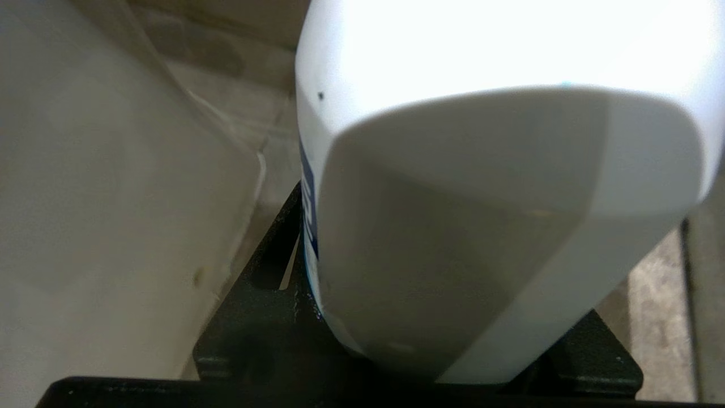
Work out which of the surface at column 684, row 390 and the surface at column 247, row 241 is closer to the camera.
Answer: The surface at column 684, row 390.
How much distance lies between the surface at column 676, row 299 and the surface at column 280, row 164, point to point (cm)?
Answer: Around 33.5 cm.
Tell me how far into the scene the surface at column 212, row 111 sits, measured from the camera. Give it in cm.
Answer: Around 40.9 cm.
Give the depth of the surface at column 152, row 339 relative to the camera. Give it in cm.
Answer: Around 24.1 cm.
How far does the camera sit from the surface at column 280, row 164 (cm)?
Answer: Around 37.8 cm.
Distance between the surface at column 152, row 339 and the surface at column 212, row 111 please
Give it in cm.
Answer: Around 25.8 cm.
